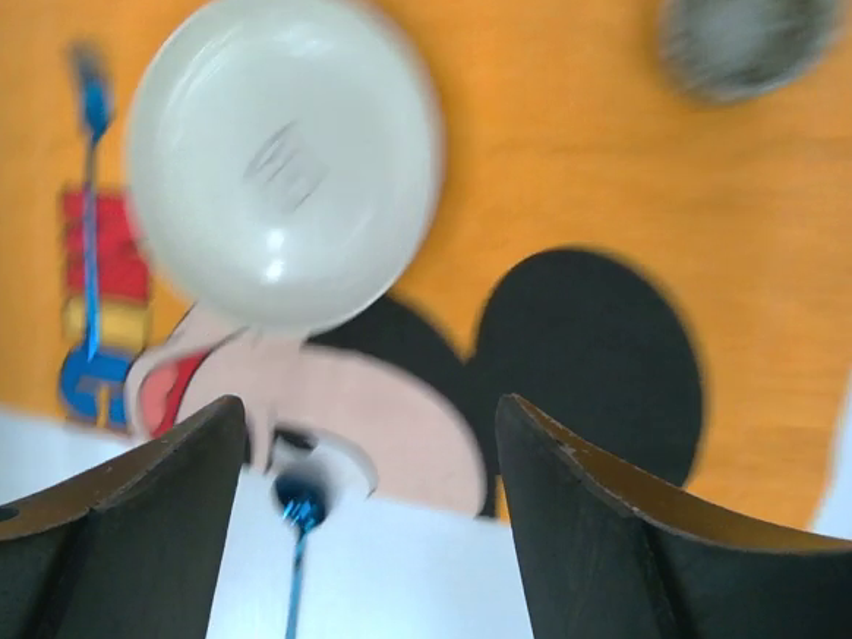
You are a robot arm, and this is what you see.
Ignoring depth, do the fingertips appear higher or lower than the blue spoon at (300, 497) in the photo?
higher
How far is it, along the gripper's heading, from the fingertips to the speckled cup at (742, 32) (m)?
0.215
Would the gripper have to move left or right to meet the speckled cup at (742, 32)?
right
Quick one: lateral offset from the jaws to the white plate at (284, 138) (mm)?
left: 56
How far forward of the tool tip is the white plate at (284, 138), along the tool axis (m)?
0.233
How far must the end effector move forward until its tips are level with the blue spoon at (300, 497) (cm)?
7.6
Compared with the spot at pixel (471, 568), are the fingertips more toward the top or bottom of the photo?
top
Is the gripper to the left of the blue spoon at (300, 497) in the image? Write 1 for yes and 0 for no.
0
